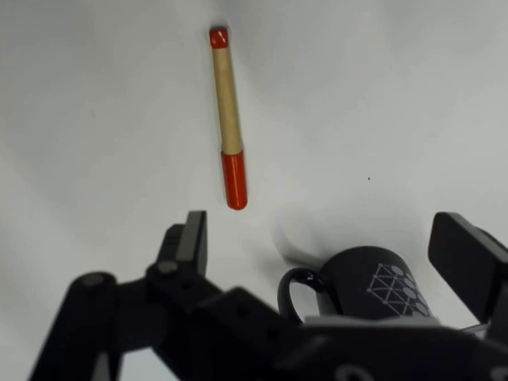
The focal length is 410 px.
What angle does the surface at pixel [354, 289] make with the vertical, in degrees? approx. 0°
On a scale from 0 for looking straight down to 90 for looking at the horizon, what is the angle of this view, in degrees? approx. 31°
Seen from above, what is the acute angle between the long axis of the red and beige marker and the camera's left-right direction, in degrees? approx. 86°
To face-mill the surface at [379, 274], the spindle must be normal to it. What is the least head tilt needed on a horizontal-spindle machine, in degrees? approx. 2°
